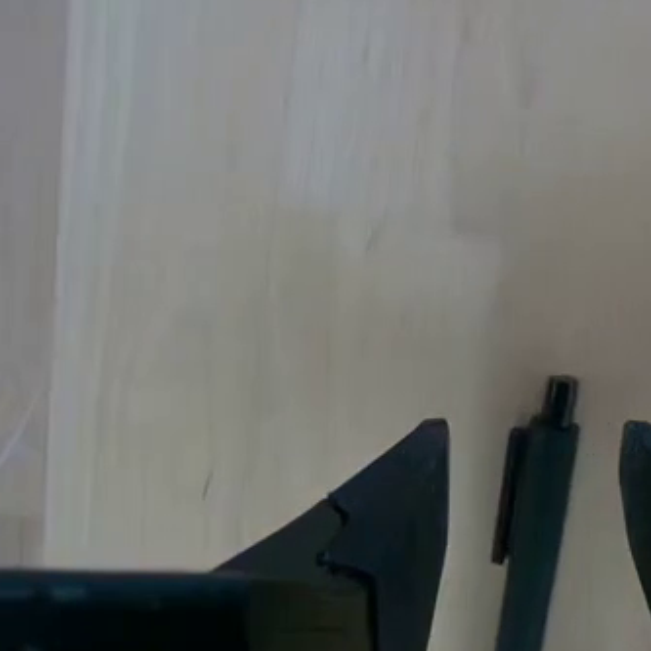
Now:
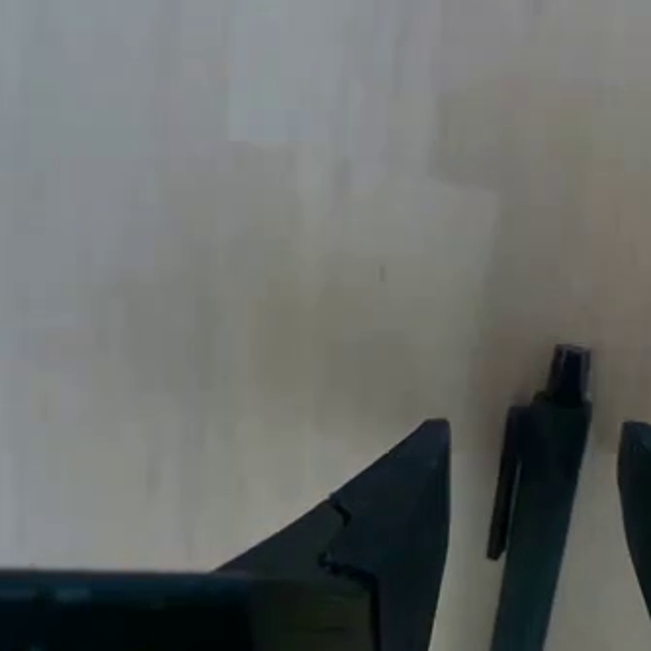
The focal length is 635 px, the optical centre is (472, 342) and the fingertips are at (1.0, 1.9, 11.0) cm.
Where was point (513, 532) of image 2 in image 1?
[514, 538]
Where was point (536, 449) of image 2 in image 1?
[533, 464]
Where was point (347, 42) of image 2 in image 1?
[381, 127]
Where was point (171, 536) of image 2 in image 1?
[225, 537]
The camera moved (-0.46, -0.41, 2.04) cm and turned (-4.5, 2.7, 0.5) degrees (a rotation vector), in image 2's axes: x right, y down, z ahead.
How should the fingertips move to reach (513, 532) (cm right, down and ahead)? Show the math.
In image 1: (514, 538)
Lens distortion: small
With the camera's turn undone = (514, 538) rotated by (4.5, -2.7, -0.5) degrees = (485, 484)
Parallax in y = 484 - 532 = -48 px
Pixels from centre = 484 - 342 = 142 px
Depth = (focal length * move down - pixels from centre * move ahead) / parallax = (635 * (-0.41) - 142 * 2.04) / (-48) = (-260.35 - 289.68) / (-48) = -550.03 / (-48) = 11.5 cm
Right of the camera = (x - centre x) * depth / focal length = (513 - 472) * 11.5 / 635 = 0.7 cm
Down from the camera = (y - centre y) * depth / focal length = (532 - 342) * 11.5 / 635 = 3.4 cm
From the fingertips = (right, down, depth) - fingertips = (0.7, 3.4, 11.5) - (1.0, 1.9, 11.0) = (-0.3, 1.5, 0.5) cm
Would the fingertips close on that exact spot? maybe
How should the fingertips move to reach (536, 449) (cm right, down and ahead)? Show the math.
In image 1: (533, 464)
Lens distortion: small
With the camera's turn undone = (533, 464) rotated by (4.5, -2.7, -0.5) degrees = (503, 412)
Parallax in y = 412 - 449 = -37 px
Pixels from centre = 412 - 342 = 70 px
Depth = (focal length * move down - pixels from centre * move ahead) / parallax = (635 * (-0.41) - 70 * 2.04) / (-37) = (-260.35 - 142.8) / (-37) = -403.15 / (-37) = 10.9 cm
Right of the camera = (x - centre x) * depth / focal length = (536 - 472) * 10.9 / 635 = 1.1 cm
Down from the camera = (y - centre y) * depth / focal length = (449 - 342) * 10.9 / 635 = 1.8 cm
From the fingertips = (right, down, depth) - fingertips = (1.1, 1.8, 10.9) - (1.0, 1.9, 11.0) = (0.1, -0.1, -0.1) cm
Would the fingertips close on that exact spot? yes
